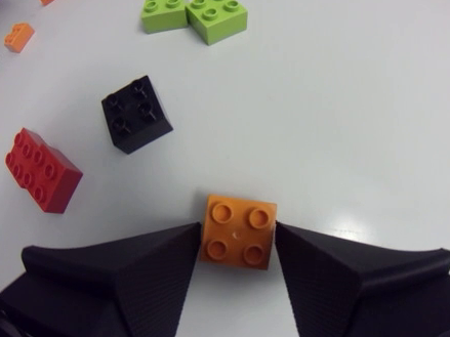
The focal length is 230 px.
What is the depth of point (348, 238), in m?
0.120
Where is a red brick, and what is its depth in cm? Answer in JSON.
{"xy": [43, 170], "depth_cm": 10.2}
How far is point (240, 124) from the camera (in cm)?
13.1
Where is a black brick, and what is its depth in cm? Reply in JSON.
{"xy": [136, 114], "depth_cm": 11.0}
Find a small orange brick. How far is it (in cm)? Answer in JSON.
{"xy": [241, 229], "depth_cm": 10.1}
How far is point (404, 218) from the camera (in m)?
0.123
